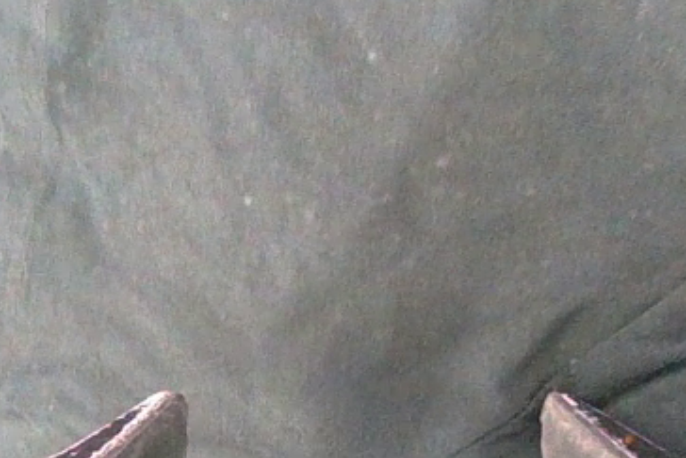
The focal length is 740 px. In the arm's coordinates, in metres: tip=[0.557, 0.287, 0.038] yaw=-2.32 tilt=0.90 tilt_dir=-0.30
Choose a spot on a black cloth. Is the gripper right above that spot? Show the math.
Black cloth: at (370, 151)
Where the gripper would land: (412, 392)
Gap right in the image: about -0.009 m
Gap up in the image: about 0.055 m
Image right, in the arm's axes = (cos(yaw), sin(yaw)) = (cos(-2.32), sin(-2.32)) = (-0.681, -0.732)
Image up, in the arm's axes = (-sin(yaw), cos(yaw)) = (0.732, -0.681)
Move = gap right * image right + gap up * image up = -0.009 * (-0.681, -0.732) + 0.055 * (0.732, -0.681) = (0.046, -0.031) m
Target = tip + move = (0.557, 0.287) + (0.046, -0.031) = (0.603, 0.256) m
Length of the move = sqrt(0.046^2 + (-0.031)^2) = 0.055 m
Lined up (within 0.02 m)? 0.055 >= 0.02, so no
